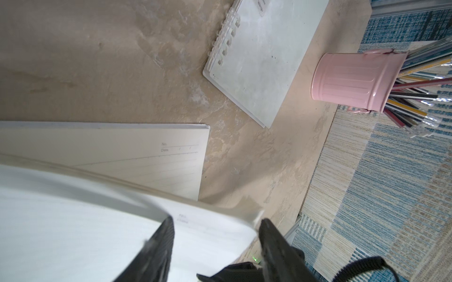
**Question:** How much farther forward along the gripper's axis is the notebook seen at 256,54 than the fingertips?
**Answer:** 141 mm.

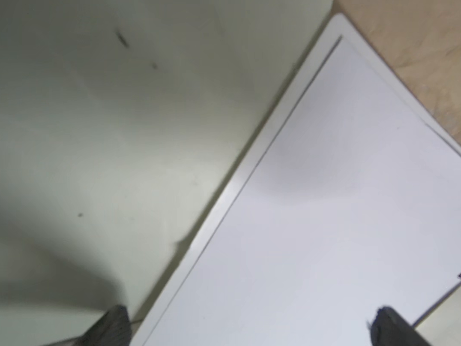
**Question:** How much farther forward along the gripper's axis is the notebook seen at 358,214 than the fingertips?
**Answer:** 41 mm.

